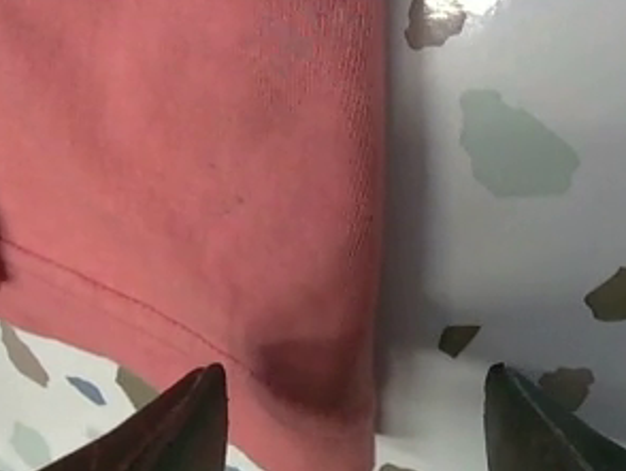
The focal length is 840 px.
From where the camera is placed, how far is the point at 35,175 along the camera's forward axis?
0.17m

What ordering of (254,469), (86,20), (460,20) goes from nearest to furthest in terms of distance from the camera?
1. (460,20)
2. (86,20)
3. (254,469)

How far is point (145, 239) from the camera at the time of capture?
0.534ft

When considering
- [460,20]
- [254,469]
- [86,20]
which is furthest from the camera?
[254,469]

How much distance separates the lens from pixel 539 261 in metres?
0.13

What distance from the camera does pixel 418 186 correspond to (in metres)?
0.14

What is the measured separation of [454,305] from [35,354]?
0.13 meters

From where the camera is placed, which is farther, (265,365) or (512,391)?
(265,365)

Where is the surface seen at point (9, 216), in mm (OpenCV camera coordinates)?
(-65, -4, 184)

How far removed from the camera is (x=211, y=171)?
146mm

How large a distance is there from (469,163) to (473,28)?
21 millimetres

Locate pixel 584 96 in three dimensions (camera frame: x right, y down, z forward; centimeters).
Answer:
(3.7, -1.9, 11.4)

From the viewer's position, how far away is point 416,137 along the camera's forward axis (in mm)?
131

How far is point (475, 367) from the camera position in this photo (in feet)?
0.49

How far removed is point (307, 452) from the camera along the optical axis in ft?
0.53

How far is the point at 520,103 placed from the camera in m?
0.12

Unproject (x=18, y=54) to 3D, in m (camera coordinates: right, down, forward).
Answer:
(-0.053, -0.032, 0.155)

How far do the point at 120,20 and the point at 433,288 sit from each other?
69 mm

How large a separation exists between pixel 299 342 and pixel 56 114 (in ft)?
0.20

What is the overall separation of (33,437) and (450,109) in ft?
0.58

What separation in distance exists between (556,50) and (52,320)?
133mm

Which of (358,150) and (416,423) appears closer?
(358,150)

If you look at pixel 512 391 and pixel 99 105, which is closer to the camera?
pixel 512 391
